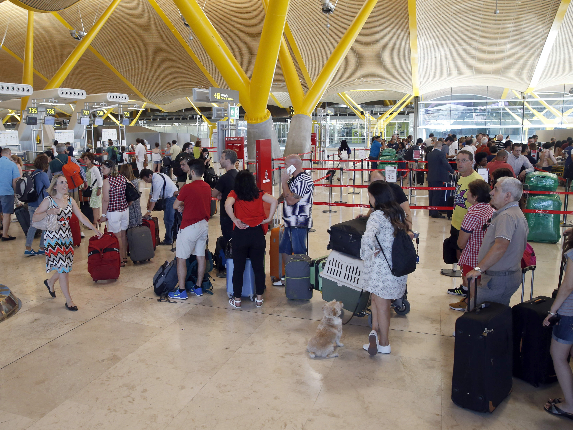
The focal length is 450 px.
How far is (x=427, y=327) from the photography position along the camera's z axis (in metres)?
4.76

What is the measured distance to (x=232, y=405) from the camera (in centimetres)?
338

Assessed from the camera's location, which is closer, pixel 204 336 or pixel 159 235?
pixel 204 336

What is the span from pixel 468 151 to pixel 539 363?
118 inches

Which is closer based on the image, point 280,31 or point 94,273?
point 94,273

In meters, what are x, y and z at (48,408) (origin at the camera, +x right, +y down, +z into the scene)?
(-1.80, 1.47, 3.36)

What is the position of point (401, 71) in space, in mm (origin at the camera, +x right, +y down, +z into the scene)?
(7665, -9553, 30116)

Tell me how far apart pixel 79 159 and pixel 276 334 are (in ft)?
28.9

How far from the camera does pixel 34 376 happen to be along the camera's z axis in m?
3.83

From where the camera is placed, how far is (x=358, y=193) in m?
14.9

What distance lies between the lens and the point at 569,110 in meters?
32.5

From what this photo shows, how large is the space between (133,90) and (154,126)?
28951 mm

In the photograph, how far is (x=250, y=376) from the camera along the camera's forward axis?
3.79 metres

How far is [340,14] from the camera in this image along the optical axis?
24.3 metres

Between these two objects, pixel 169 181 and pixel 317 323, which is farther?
pixel 169 181

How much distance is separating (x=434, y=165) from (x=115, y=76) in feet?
116

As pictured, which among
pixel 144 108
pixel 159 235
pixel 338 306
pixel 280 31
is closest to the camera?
pixel 338 306

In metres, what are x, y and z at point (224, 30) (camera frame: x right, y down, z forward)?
(-4.04, -11.93, 29.01)

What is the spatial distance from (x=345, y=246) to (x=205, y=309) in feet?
6.05

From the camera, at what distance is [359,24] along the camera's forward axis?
1849 cm

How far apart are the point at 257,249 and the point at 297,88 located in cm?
1608

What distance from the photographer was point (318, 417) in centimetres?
323

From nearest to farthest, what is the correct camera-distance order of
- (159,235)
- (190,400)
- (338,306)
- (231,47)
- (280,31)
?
(190,400)
(338,306)
(159,235)
(280,31)
(231,47)
